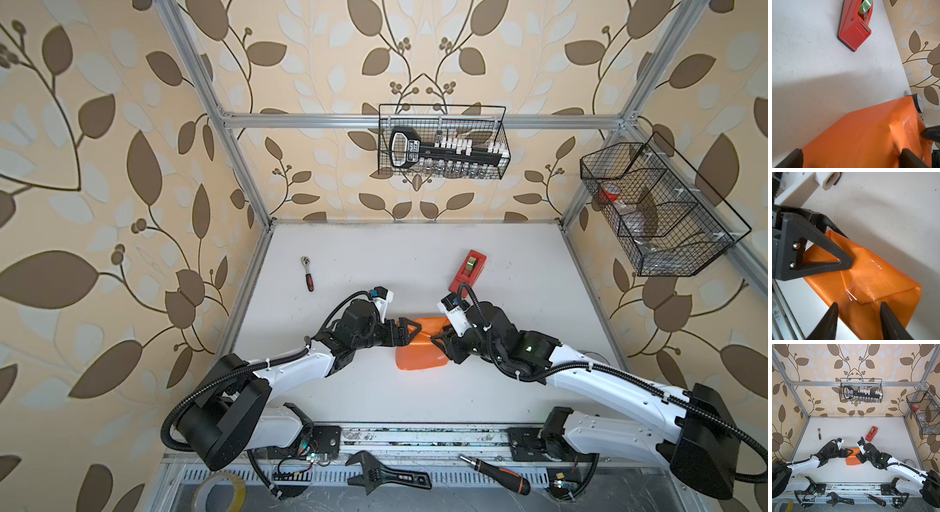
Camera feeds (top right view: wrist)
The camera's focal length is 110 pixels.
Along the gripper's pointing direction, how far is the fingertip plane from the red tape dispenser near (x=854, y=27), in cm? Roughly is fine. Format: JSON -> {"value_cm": 21}
